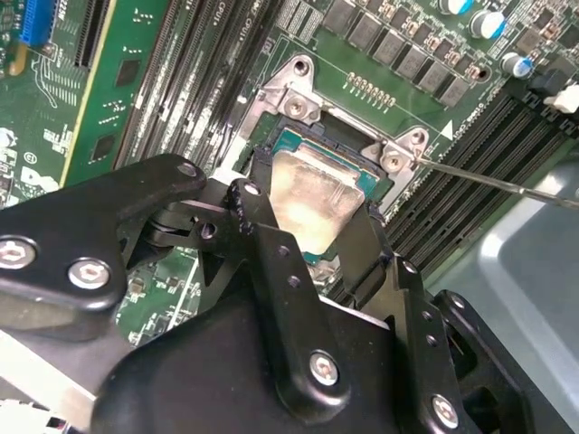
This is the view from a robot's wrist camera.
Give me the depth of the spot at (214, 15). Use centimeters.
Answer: Roughly 12 cm.
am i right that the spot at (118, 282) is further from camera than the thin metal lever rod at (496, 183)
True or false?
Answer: False.
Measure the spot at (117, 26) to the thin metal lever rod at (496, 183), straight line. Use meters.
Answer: Roughly 0.12 m.
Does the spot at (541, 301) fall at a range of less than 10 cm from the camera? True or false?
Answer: False.
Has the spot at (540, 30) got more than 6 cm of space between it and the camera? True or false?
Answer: True.
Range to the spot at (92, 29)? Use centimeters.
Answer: Roughly 12 cm.
